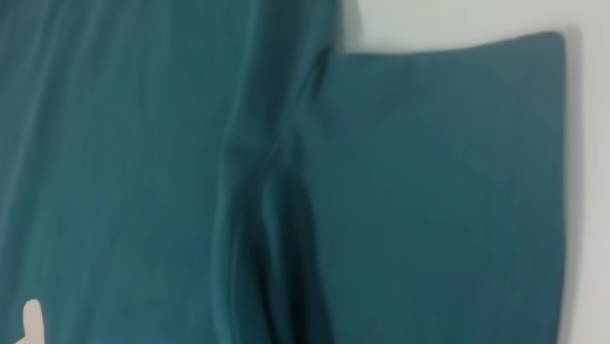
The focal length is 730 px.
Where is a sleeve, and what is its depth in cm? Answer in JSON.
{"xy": [420, 161], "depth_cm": 22.8}
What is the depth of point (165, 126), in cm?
30.2
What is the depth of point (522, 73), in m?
0.22
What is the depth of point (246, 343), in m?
0.24
